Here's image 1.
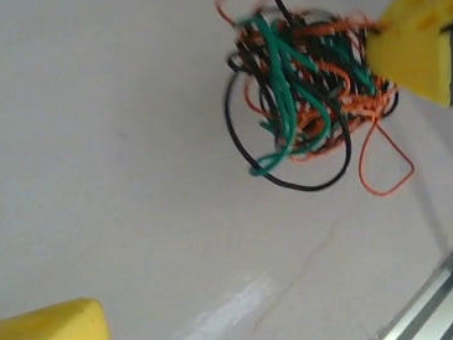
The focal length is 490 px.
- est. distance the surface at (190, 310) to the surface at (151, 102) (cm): 11
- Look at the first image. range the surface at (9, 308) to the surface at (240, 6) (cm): 21
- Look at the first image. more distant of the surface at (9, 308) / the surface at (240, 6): surface at (240, 6)
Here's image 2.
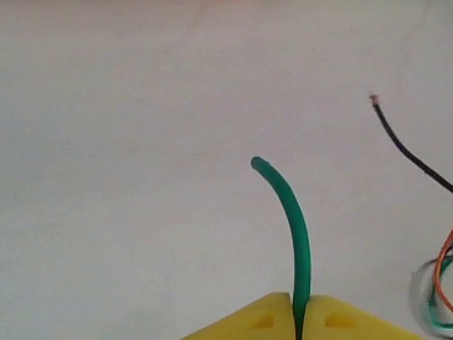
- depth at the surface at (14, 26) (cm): 32
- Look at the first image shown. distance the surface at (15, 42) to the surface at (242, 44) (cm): 11
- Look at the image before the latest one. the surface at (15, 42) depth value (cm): 24
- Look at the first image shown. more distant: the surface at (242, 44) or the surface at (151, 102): surface at (151, 102)
